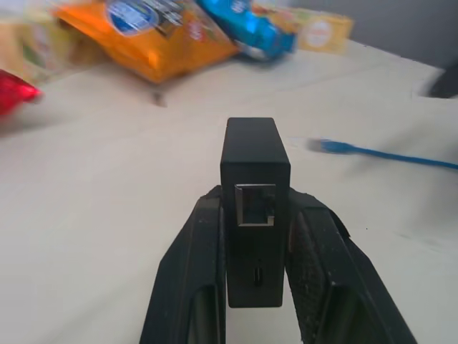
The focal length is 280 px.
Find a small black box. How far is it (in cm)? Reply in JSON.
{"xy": [255, 163], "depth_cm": 7.6}
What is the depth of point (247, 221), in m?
0.080
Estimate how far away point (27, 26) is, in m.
0.276
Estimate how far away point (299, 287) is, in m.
0.073
